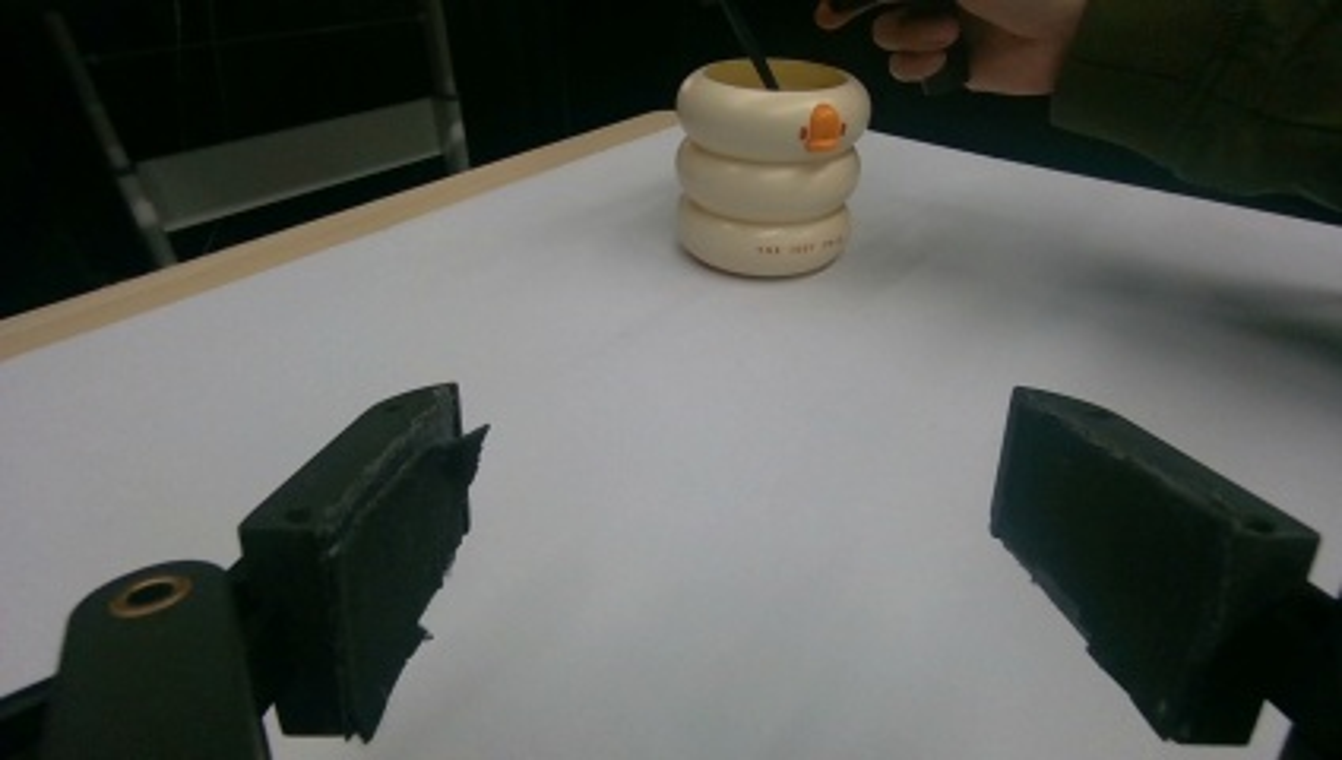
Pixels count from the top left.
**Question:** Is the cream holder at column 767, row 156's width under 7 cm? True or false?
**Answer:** false

